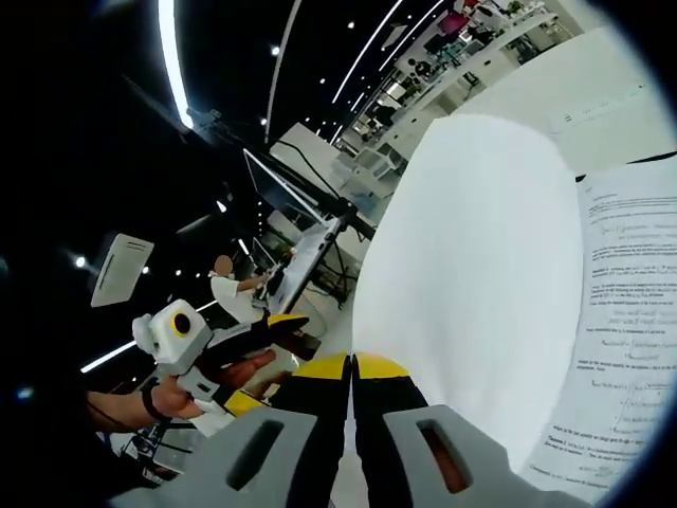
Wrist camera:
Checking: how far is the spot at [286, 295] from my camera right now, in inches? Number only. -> 18.1
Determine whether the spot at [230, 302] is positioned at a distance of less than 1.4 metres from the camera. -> No.
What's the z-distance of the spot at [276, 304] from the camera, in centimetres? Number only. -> 50.8
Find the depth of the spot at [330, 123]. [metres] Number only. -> 4.738
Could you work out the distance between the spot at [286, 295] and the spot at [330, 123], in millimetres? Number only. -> 5458
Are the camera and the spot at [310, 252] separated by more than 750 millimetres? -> No.
